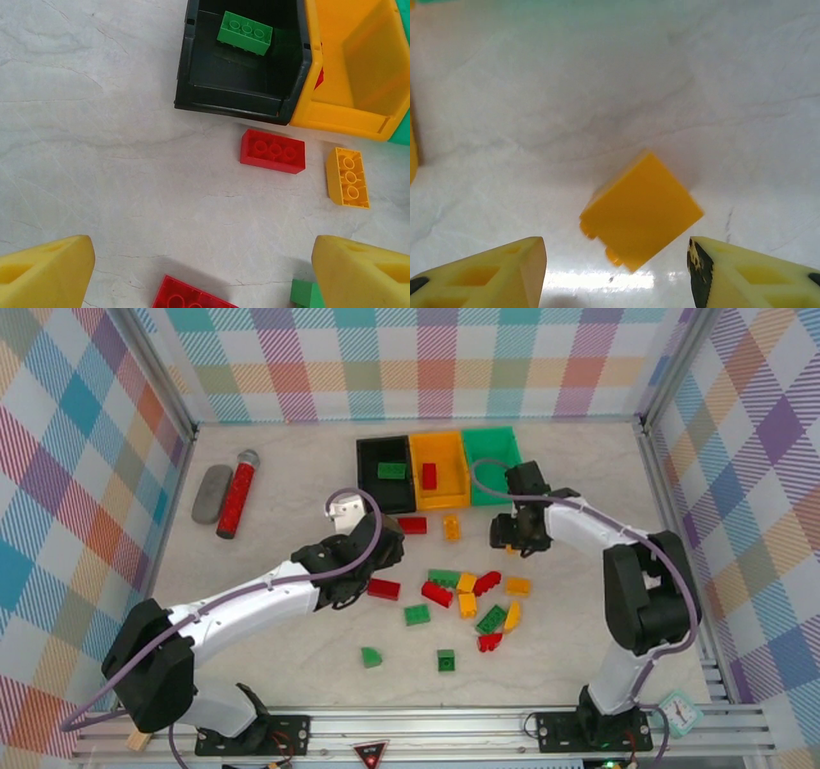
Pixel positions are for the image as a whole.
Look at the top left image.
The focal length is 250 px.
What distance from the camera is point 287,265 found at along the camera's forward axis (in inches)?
9.40

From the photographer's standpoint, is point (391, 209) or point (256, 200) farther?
point (391, 209)

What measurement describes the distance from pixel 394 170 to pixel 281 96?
182 millimetres

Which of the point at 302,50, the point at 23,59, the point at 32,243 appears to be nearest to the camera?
the point at 32,243

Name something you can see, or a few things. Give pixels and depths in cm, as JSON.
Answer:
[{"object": "red lego", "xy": [273, 150], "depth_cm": 26.1}, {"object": "green lego", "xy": [244, 30], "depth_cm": 31.2}, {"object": "black bin", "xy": [237, 103], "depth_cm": 24.9}, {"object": "orange bin", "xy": [359, 83], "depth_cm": 32.3}]

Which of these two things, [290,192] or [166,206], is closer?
[166,206]

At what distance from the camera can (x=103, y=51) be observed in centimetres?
28.4

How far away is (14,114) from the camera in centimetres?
23.9

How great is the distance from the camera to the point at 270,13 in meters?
0.32

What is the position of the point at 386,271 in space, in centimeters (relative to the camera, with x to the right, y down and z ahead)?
(5.2, 3.2, 6.9)

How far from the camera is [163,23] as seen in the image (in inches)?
12.47

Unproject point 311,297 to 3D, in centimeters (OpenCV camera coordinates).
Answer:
(8.9, 11.5, 20.1)

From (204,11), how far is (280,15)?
0.325 ft

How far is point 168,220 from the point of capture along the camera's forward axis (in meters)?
0.23

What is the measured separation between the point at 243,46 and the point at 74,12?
207mm

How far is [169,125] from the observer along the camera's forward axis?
267 millimetres

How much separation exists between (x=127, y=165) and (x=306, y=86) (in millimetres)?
190

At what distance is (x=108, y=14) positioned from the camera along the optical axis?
1.001ft
